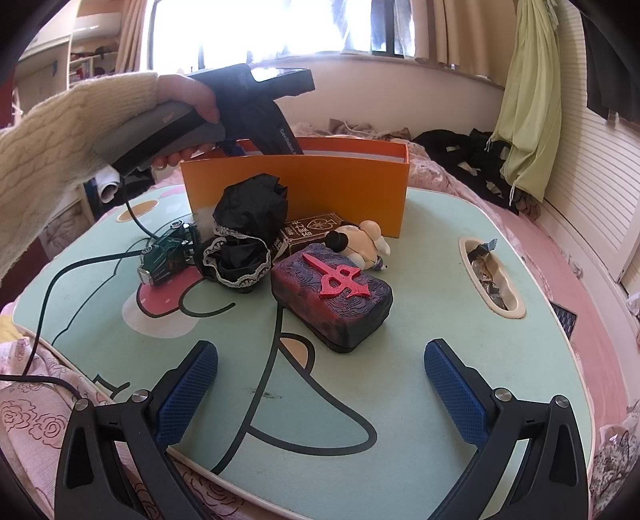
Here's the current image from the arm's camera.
From the viewpoint of this photo, the green lap table @ (420, 400) is 9.5 centimeters away.
From the viewpoint of this photo, the cream figurine @ (362, 240) is 14.8 centimeters away.
From the viewpoint of this photo, the green toy car @ (166, 256) is 15.8 centimeters away.
From the viewpoint of this photo, the orange box @ (296, 184) is 20.2 centimeters away.
